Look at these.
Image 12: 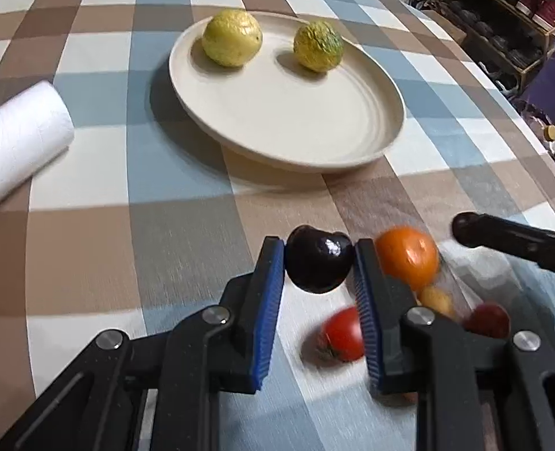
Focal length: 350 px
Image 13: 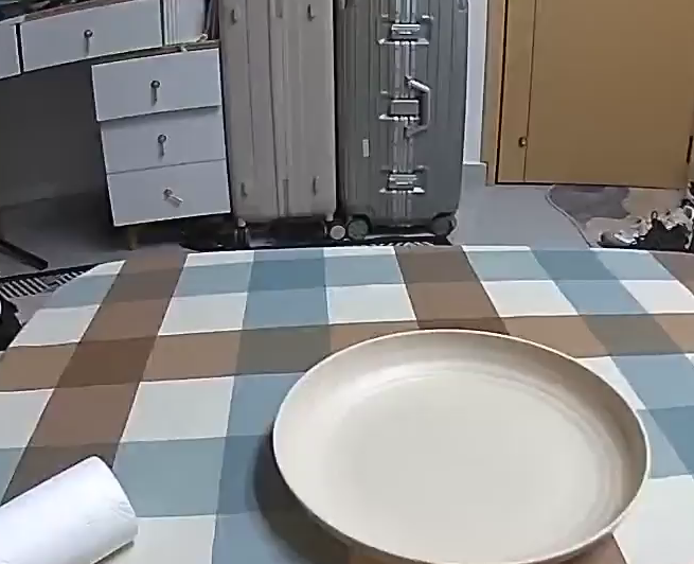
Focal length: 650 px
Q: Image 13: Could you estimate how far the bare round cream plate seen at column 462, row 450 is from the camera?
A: about 38.6 cm
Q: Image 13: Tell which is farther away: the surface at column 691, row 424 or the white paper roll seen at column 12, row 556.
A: the surface at column 691, row 424
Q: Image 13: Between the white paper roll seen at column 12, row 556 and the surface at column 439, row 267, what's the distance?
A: about 48.6 cm
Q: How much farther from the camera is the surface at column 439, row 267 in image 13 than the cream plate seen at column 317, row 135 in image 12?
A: 35.4 cm
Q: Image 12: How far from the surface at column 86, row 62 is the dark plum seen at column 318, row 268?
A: about 30.2 cm
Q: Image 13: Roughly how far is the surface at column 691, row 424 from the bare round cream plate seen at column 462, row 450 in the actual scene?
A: about 17.4 cm
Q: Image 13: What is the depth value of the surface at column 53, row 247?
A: about 210.6 cm
